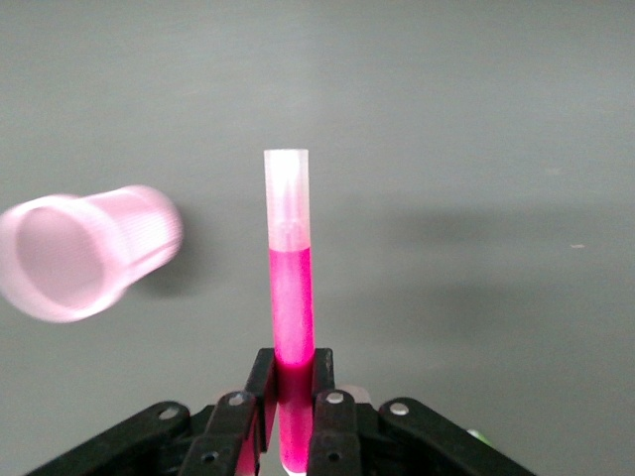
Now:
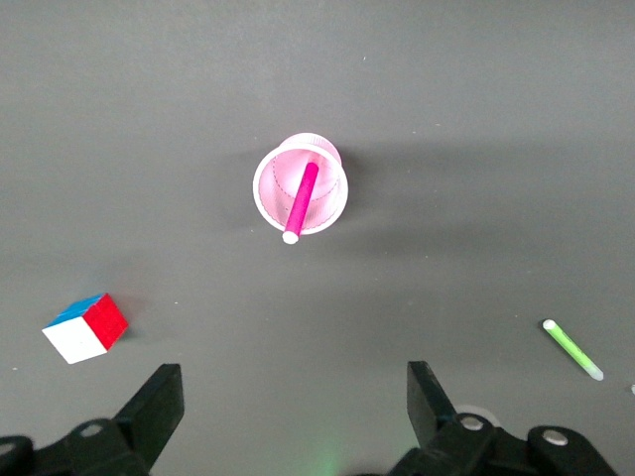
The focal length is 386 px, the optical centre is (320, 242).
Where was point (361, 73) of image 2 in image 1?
[193, 110]
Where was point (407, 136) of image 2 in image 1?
[256, 186]
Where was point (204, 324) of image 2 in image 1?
[33, 416]
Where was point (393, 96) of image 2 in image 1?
[234, 137]
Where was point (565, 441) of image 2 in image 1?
on the gripper
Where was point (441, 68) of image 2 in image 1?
[289, 104]
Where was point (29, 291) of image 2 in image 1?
out of view
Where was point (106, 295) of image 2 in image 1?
out of view
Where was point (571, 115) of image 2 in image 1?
[463, 163]
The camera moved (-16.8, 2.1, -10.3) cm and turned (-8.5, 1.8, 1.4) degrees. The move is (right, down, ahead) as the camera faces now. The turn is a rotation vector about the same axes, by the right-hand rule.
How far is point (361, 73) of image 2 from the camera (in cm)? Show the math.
Match in image 1: (193, 110)
Lens distortion: small
Without the rotation = (193, 110) rotated by (8.5, -1.8, -1.4) degrees = (166, 44)
Parallax in x = 166 - 361 = -195 px
Pixels from centre = 166 - 320 = -154 px
Depth = (focal length * move right - pixels from centre * move ahead) / parallax = (386 * (-16.8) - (-154) * (-10.3)) / (-195) = (-6484.8 - 1586.2) / (-195) = -8071 / (-195) = 41.4 cm
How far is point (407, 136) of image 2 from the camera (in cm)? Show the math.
Match in image 1: (256, 186)
Lens distortion: small
Without the rotation = (256, 186) rotated by (8.5, -1.8, -1.4) degrees = (239, 127)
Parallax in x = 239 - 407 = -168 px
Pixels from centre = 239 - 320 = -81 px
Depth = (focal length * move right - pixels from centre * move ahead) / parallax = (386 * (-16.8) - (-81) * (-10.3)) / (-168) = (-6484.8 - 834.3) / (-168) = -7319.1 / (-168) = 43.6 cm
